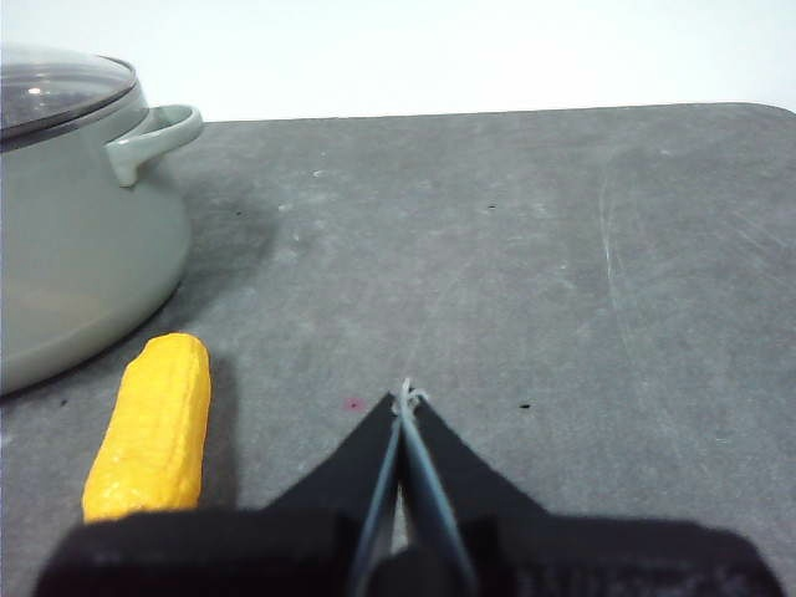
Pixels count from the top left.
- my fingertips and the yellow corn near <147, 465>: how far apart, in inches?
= 5.7
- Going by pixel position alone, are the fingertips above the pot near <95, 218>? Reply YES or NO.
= NO
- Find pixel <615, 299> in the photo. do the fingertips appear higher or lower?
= lower
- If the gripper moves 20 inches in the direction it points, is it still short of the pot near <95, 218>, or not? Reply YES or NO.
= NO
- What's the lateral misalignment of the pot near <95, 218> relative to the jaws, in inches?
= left: 6.4
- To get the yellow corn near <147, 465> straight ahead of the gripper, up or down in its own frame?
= down
